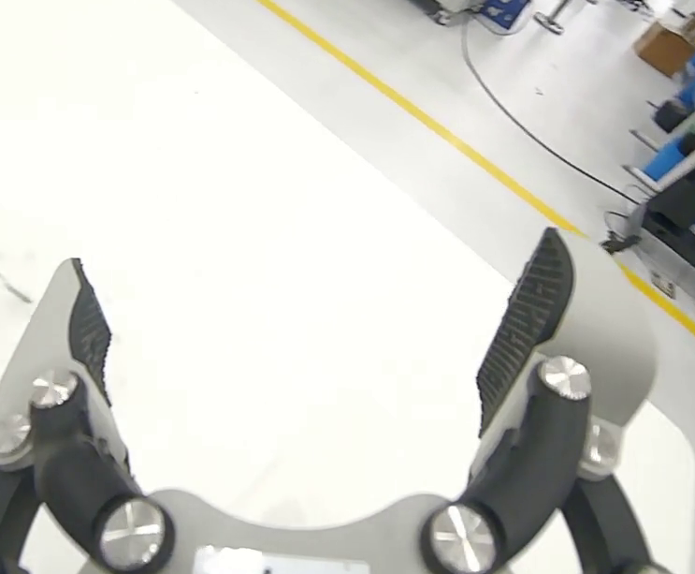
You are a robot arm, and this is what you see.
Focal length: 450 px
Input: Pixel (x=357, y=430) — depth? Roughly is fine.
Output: 31cm
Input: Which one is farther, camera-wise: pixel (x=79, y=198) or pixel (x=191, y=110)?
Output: pixel (x=191, y=110)
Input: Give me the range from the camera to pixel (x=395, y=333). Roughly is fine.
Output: 36cm
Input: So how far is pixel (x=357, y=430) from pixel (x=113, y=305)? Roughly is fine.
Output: 18cm
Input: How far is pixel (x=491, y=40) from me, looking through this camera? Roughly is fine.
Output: 308cm
